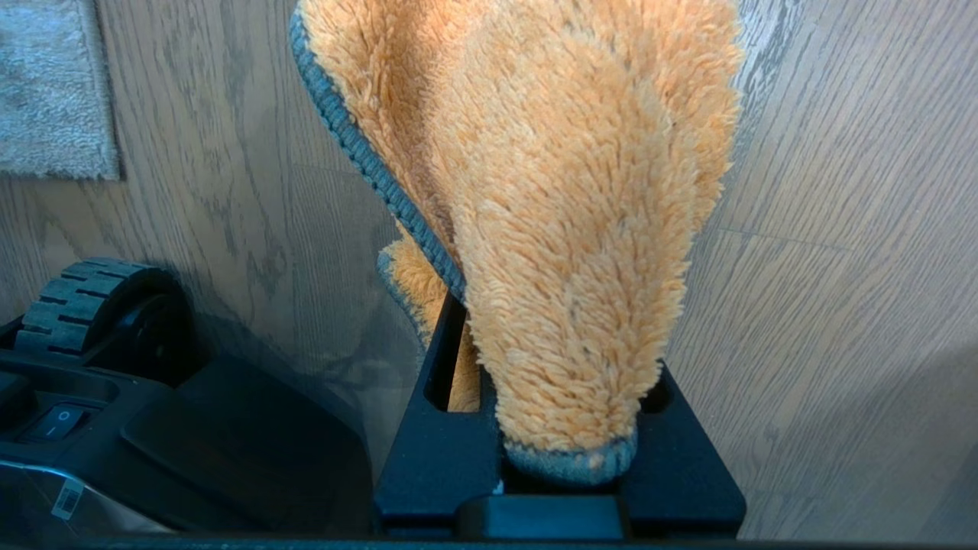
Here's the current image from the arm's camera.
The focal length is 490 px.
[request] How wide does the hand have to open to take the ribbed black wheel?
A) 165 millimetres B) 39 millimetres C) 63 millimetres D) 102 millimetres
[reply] C
